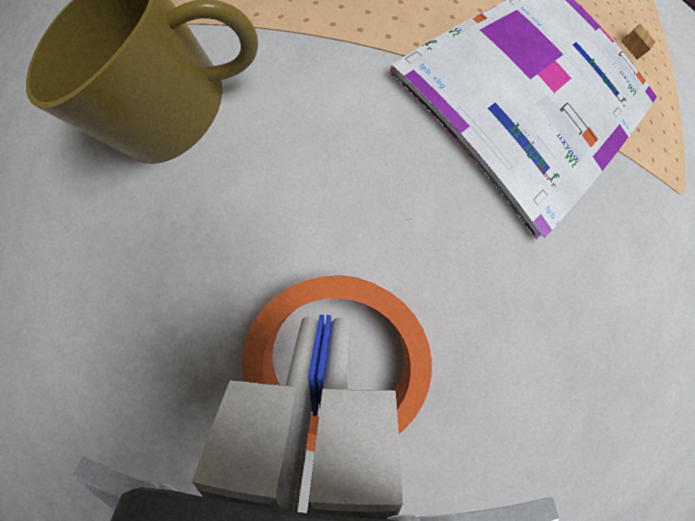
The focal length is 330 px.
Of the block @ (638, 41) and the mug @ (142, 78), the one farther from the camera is the block.
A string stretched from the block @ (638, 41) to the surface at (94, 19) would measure 17 inches.
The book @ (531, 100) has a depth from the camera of 7 inches.
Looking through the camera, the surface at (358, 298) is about 6 inches away.
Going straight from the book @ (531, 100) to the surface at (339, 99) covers 5 inches.
